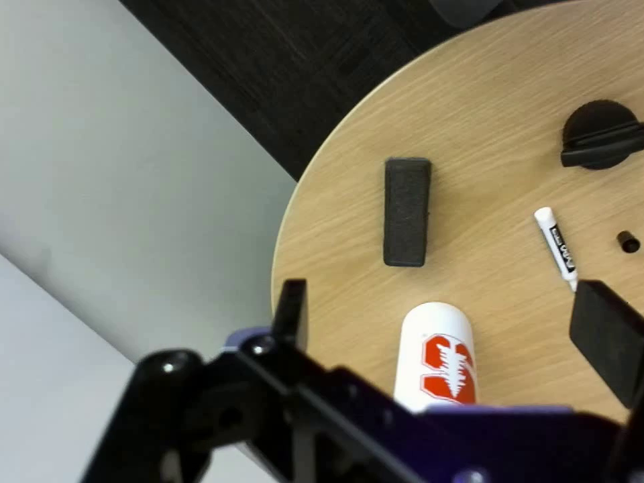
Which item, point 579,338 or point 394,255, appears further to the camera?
point 394,255

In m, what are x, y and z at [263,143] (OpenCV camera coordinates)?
(-0.155, -0.262, 1.331)

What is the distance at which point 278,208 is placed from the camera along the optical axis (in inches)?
45.41

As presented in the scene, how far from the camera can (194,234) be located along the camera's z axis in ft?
2.850

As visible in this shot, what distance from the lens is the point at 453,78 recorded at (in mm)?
503

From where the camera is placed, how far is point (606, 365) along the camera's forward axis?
13.5cm

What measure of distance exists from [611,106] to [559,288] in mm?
216

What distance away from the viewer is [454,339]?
22.07 inches

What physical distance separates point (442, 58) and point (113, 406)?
0.522 metres

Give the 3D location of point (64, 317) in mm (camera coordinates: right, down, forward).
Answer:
(-298, 88, 586)

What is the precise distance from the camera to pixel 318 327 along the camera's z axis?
0.672 meters

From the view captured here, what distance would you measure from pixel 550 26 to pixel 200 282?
0.601 m

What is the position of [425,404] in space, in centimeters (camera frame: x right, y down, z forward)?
(9.9, 15.7, 46.7)

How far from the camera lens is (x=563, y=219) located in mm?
541

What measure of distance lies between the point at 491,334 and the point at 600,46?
0.352m

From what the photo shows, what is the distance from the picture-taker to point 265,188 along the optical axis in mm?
1163

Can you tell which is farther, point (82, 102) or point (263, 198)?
point (263, 198)

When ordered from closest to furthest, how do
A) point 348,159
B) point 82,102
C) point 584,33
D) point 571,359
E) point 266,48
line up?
point 584,33 → point 348,159 → point 571,359 → point 82,102 → point 266,48

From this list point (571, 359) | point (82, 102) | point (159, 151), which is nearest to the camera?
point (571, 359)

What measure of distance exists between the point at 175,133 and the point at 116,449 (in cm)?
100.4

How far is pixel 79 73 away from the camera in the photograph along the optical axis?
910mm

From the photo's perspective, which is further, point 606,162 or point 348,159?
point 348,159

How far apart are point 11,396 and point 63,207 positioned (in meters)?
0.274
